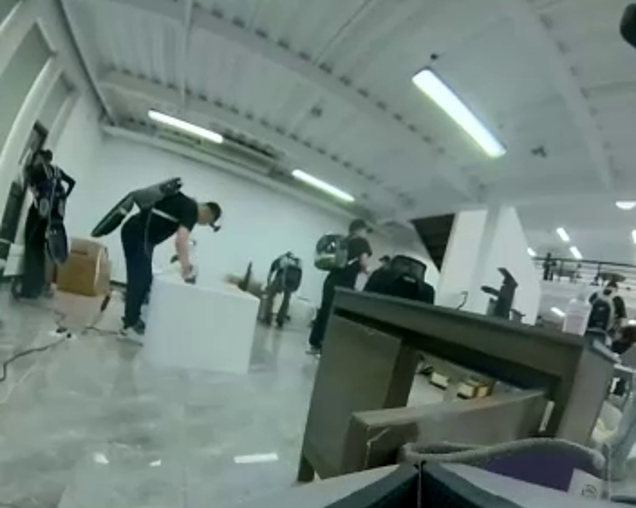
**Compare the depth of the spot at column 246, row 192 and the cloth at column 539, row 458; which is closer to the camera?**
Closer: the cloth at column 539, row 458

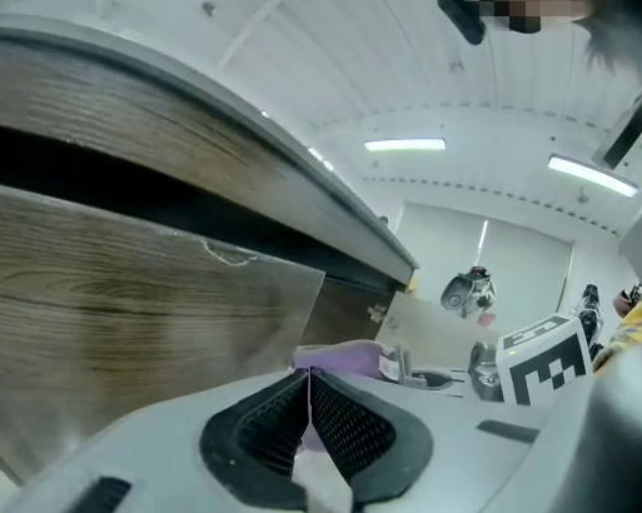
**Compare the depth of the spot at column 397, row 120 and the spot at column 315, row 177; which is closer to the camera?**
Closer: the spot at column 315, row 177

